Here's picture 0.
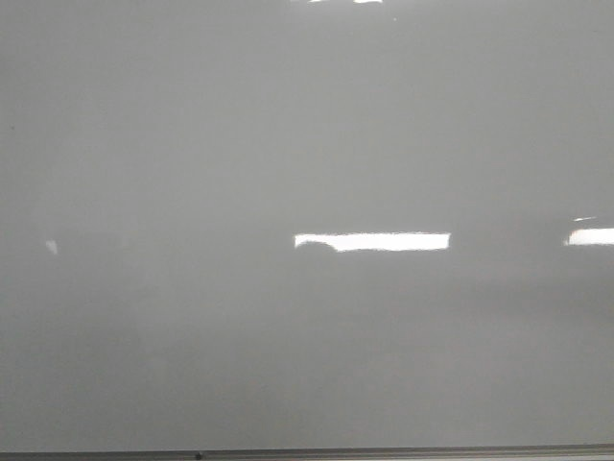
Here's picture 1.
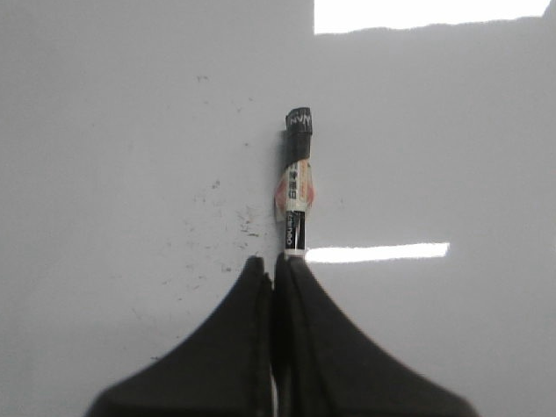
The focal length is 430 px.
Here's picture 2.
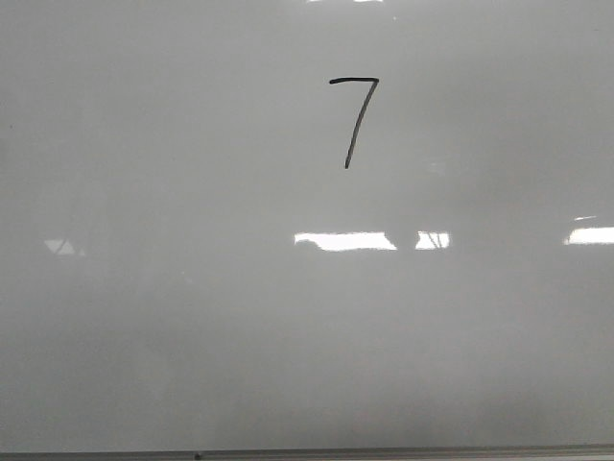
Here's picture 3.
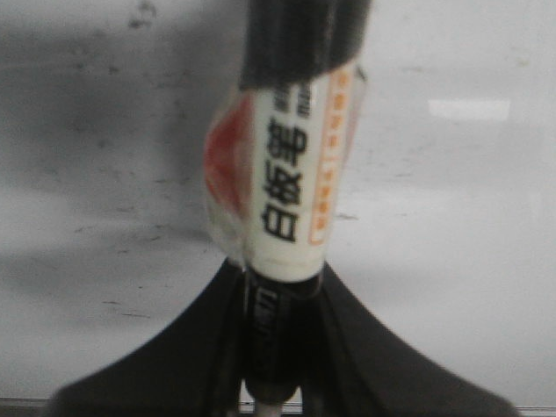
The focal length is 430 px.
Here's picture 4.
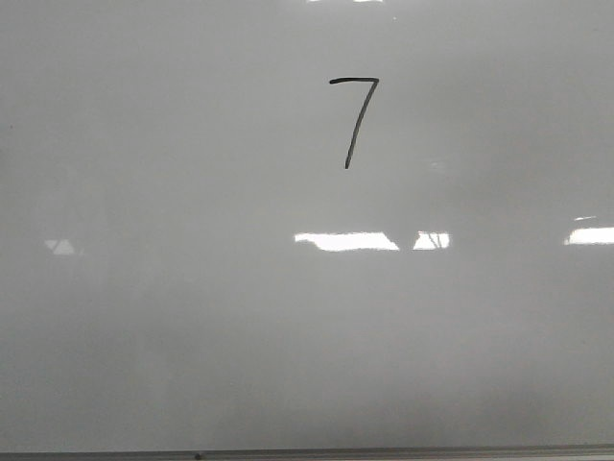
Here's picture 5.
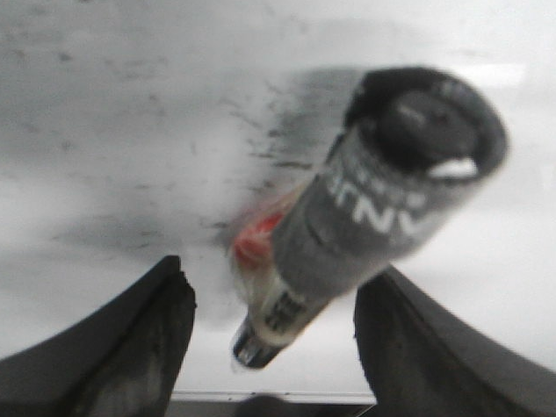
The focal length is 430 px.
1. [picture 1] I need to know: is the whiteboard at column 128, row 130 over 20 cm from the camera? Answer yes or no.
yes
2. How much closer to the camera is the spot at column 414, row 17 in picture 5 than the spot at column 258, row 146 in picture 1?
28.8 cm
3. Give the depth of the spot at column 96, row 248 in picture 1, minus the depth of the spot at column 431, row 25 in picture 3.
25.1 cm
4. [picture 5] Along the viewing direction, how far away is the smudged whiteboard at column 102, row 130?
8.7 cm
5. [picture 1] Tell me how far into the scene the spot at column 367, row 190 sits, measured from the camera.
34.7 cm
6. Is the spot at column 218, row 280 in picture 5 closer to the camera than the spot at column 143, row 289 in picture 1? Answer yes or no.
yes
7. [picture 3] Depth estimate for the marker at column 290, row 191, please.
8.1 cm
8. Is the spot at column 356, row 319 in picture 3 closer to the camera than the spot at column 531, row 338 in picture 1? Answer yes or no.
yes
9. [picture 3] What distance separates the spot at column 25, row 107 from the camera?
10.5 cm
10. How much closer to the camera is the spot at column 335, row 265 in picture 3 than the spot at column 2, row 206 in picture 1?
18.0 cm
